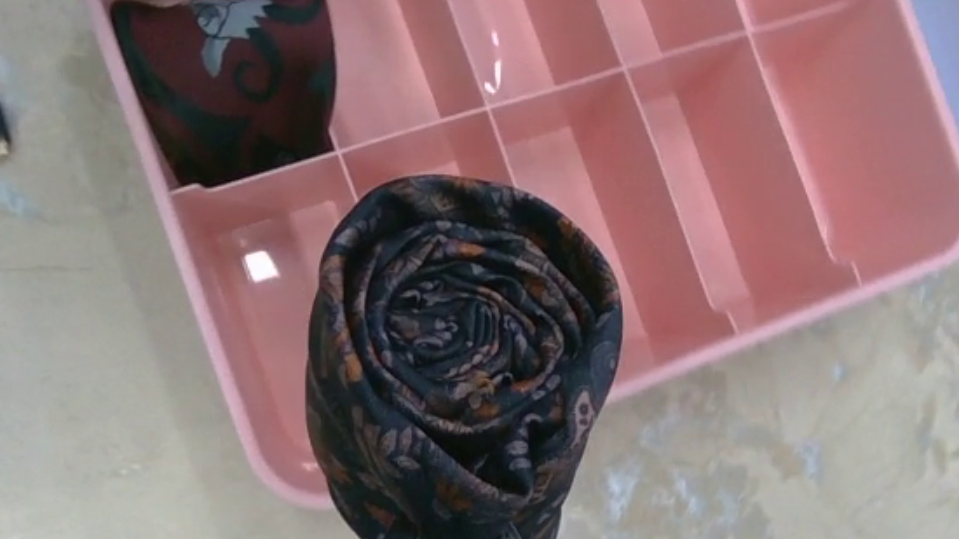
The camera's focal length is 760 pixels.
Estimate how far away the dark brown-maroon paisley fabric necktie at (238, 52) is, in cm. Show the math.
Actual size: about 7.0 cm
Edges: (138, 90), (329, 18)
Apparent size = sqrt((329 - 138)^2 + (90 - 18)^2) = 204 px
Depth = focal length * actual size / apparent size = 760 * 7.0 / 204 = 26.1 cm
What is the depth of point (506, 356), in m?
0.138
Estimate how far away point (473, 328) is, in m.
0.140
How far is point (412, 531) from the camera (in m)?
0.124
